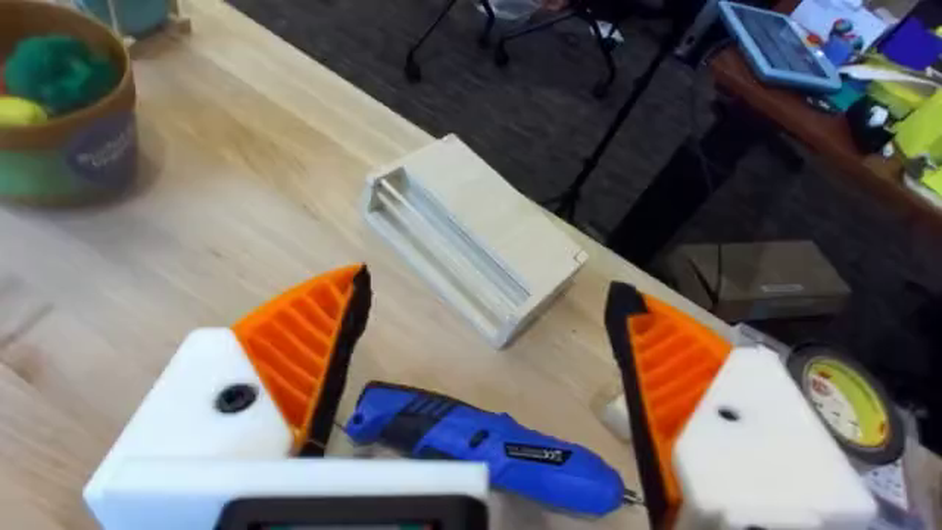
what length is the white box at (x=471, y=251)
Roughly is fine. -> Around 19 cm.
How far should the jaws open to grab the white box at (x=471, y=251)? Roughly is fine. -> Around 12 cm.
How long would a straight line from the blue screwdriver at (x=486, y=442) to the white box at (x=471, y=251) be? Roughly is fine. -> Around 17 cm.
Please identify which of the white box at (x=471, y=251) and the blue screwdriver at (x=486, y=442) is nearest the camera. -> The blue screwdriver.
